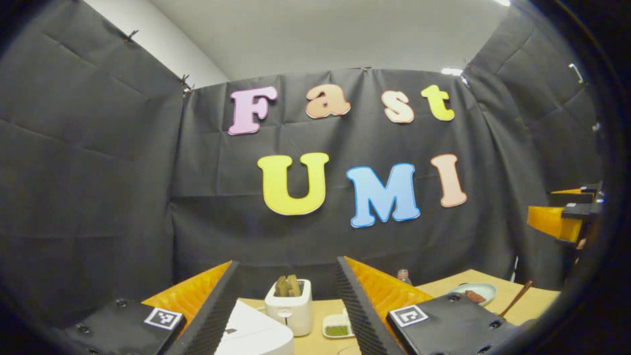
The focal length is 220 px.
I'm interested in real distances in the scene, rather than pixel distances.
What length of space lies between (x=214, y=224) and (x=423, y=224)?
100.3 cm

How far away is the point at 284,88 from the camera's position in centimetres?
116.1

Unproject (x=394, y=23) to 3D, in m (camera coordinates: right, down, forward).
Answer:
(1.039, -2.045, 1.781)

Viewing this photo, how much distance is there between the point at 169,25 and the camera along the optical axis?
5.059ft

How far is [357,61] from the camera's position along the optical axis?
2.563 m

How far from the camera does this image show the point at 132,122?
29.24 inches

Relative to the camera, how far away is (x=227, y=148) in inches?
42.16

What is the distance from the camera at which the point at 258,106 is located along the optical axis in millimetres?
1137

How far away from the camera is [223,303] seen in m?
0.097

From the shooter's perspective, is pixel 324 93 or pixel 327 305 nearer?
pixel 327 305

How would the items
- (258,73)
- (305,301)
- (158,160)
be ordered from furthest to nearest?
(258,73) > (158,160) > (305,301)

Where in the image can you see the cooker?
(248, 349)

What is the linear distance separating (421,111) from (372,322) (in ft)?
3.958

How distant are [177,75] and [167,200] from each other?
994 millimetres

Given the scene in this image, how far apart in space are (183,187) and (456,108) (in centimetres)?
166.3

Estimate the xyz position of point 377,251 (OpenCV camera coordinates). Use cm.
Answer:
(28.0, 36.7, 86.8)

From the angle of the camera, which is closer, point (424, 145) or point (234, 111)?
point (424, 145)

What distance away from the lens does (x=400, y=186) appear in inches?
36.98
